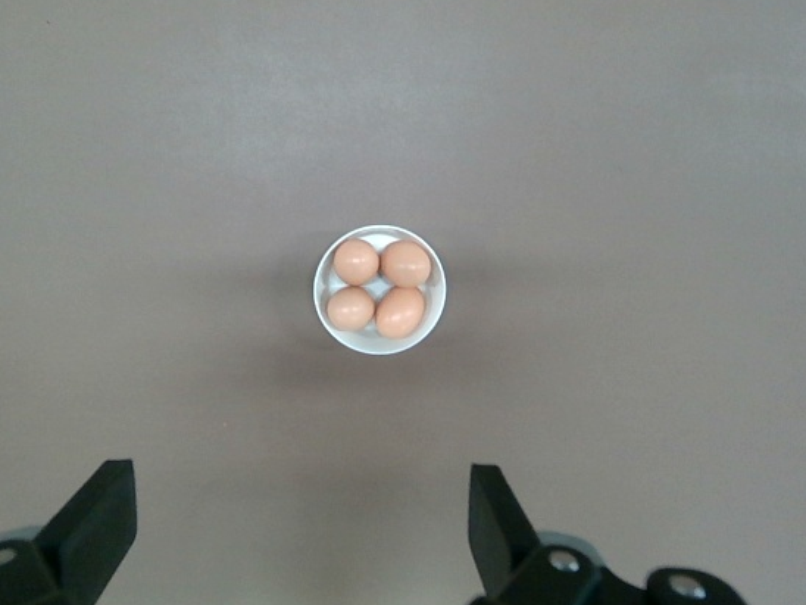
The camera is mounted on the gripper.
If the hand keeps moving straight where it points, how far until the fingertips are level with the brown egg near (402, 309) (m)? around 0.35m
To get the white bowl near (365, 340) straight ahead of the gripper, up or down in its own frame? down
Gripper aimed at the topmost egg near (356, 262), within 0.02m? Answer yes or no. no
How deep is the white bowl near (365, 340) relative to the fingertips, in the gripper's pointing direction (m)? around 0.37m
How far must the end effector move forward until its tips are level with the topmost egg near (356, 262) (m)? around 0.35m
